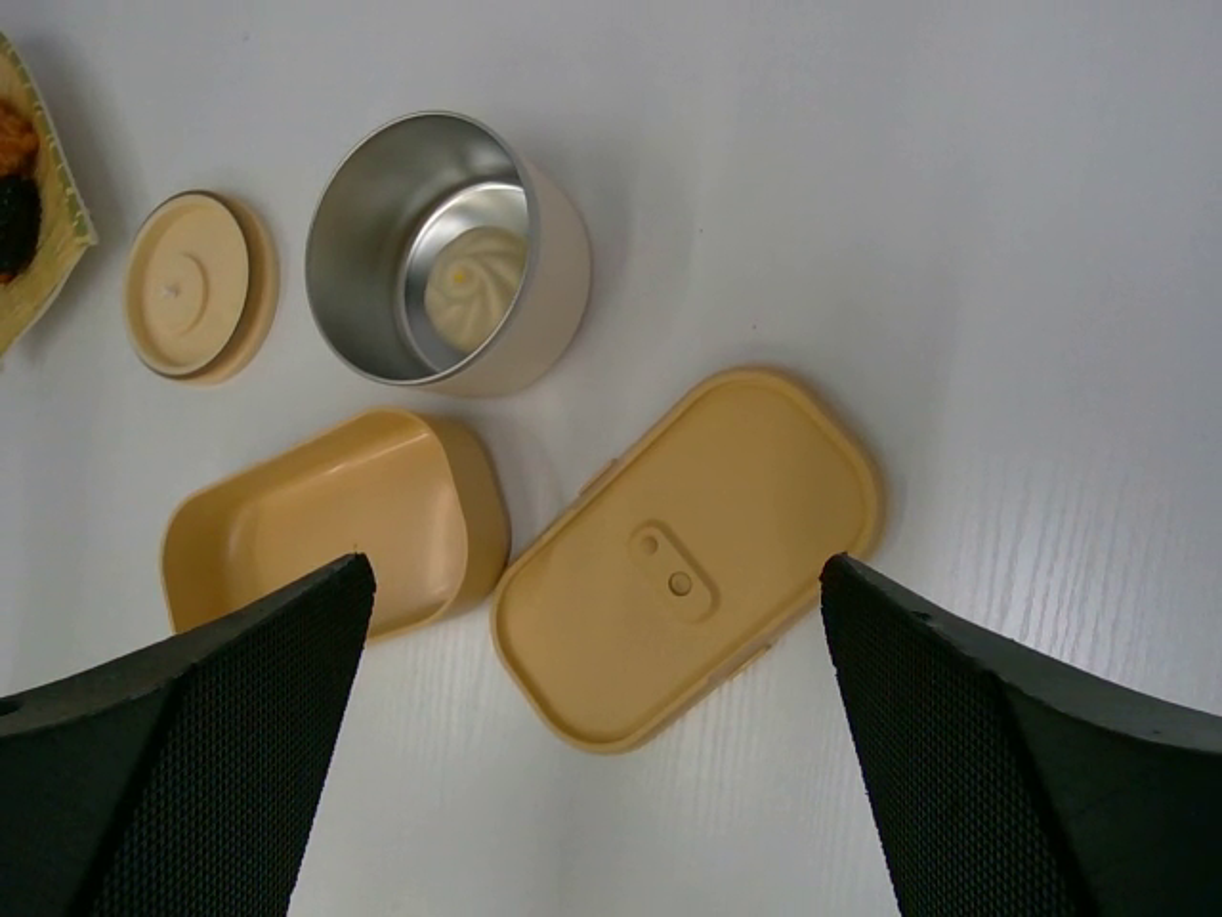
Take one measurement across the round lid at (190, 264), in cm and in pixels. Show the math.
Physical span ≈ 10.6 cm
Opposite edges: (173, 376), (201, 194)
Span in the image = √((201 − 173)² + (376 − 194)²) = 184 px
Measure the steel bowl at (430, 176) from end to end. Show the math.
Physical span ≈ 12.7 cm
Opposite edges: (334, 174), (555, 362)
Span in the image = √((555 − 334)² + (362 − 174)²) = 290 px
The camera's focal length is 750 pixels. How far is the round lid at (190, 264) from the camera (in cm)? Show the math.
Distance = focal length × physical span / span in the image = 750 × 10.6 / 184 = 43.2 cm
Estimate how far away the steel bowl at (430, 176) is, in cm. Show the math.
Distance = focal length × physical span / span in the image = 750 × 12.7 / 290 = 32.8 cm
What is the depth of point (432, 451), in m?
0.37
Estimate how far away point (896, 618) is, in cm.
11.2
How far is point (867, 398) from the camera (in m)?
0.30
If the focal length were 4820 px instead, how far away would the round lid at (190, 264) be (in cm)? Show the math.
Distance = focal length × physical span / span in the image = 4820 × 10.6 / 184 = 277.7 cm
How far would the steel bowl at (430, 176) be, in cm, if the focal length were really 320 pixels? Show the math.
Distance = focal length × physical span / span in the image = 320 × 12.7 / 290 = 14.0 cm
